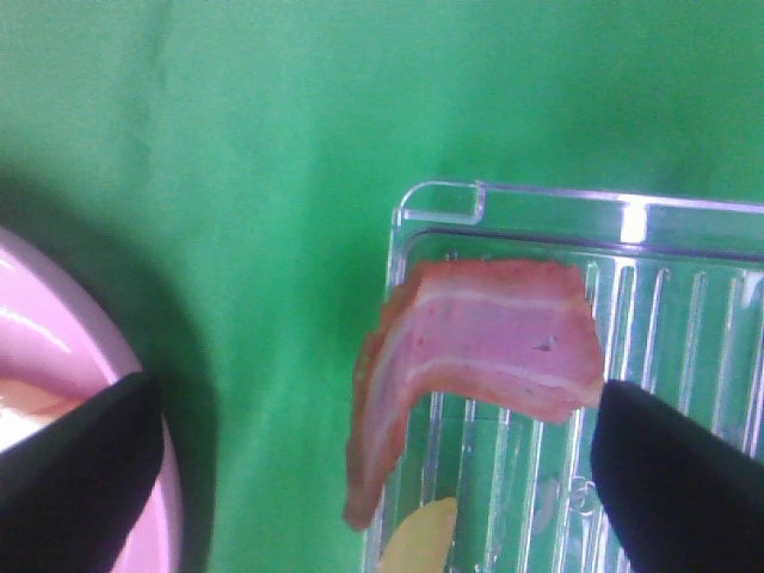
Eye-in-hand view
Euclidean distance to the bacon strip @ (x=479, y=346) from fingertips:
8 centimeters
